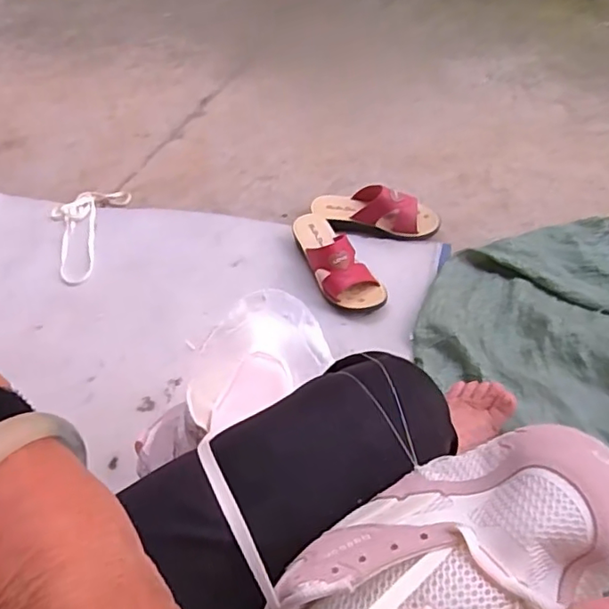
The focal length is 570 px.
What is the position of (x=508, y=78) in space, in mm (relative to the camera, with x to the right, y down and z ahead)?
(483, -534, 1340)

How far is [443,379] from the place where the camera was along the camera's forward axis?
32.89 inches

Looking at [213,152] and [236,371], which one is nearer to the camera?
[236,371]

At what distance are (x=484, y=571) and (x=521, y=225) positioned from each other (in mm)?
831

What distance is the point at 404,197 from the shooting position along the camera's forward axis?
1.003 meters

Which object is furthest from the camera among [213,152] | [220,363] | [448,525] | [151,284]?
[213,152]

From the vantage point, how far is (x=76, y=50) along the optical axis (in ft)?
5.139

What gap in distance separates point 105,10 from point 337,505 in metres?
1.816

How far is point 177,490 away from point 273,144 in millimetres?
977

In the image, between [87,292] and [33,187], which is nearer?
[87,292]

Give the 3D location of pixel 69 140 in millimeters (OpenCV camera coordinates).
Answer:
(-540, -376, 1305)

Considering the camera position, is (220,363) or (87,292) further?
(87,292)

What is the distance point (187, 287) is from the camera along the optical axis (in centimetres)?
98.4

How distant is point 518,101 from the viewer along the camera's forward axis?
1.266m

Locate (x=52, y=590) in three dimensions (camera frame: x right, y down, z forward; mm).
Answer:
(-72, 82, 163)

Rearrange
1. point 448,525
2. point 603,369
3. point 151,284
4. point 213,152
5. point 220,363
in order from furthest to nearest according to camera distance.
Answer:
point 213,152 > point 151,284 > point 603,369 > point 220,363 > point 448,525

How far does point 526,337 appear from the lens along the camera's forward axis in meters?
0.865

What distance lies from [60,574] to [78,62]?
5.375ft

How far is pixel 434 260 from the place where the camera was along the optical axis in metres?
0.969

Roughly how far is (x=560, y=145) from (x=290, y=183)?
1.808 feet

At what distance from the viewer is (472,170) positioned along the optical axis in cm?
113.0

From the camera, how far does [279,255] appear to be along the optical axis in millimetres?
1005

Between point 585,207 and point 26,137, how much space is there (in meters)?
1.211
